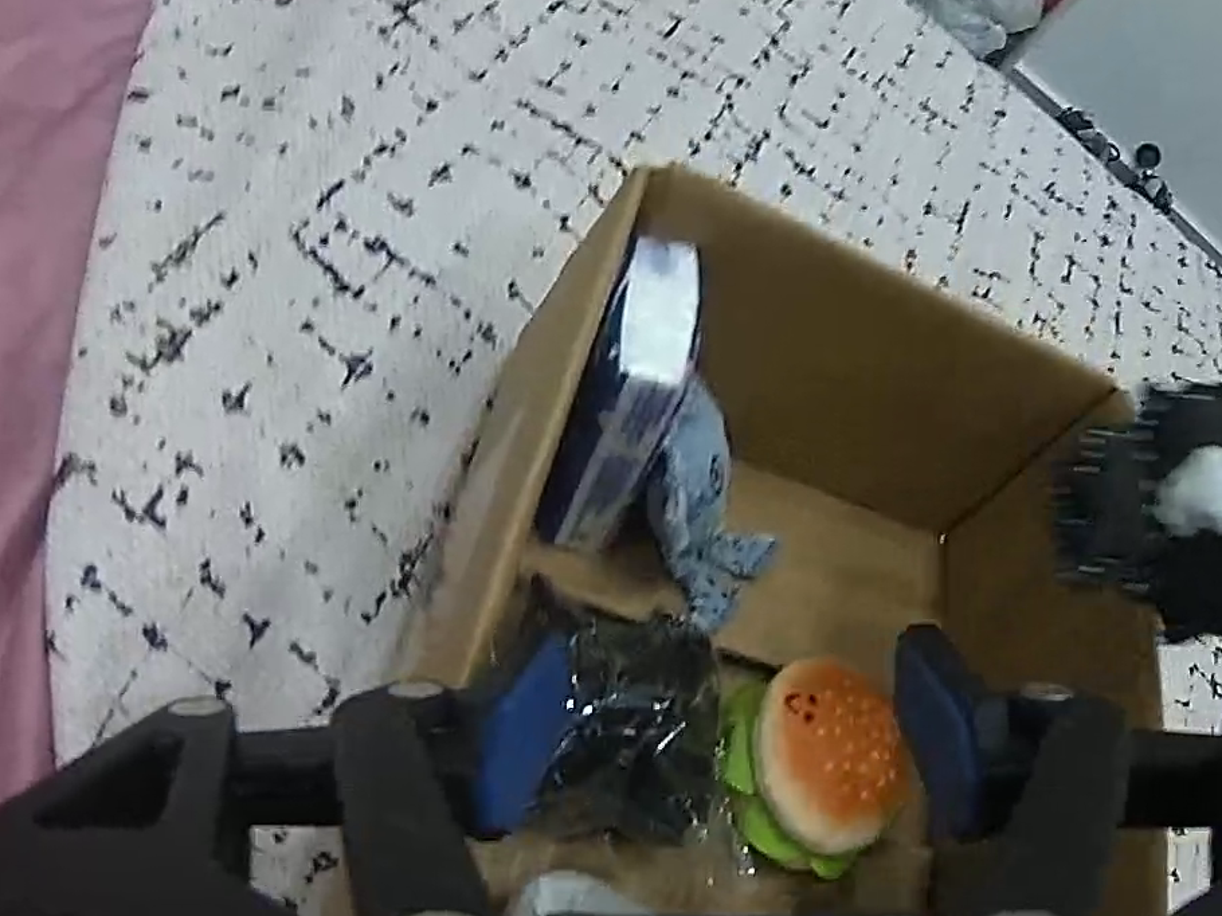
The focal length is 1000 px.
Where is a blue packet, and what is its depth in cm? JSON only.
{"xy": [634, 398], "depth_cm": 22.2}
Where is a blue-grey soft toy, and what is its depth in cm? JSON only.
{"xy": [709, 492], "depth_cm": 25.9}
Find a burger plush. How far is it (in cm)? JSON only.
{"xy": [827, 756], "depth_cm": 23.2}
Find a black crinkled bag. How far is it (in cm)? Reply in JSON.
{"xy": [625, 723], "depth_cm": 21.5}
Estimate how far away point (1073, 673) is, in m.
0.243
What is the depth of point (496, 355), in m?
0.291
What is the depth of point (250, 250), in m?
0.251
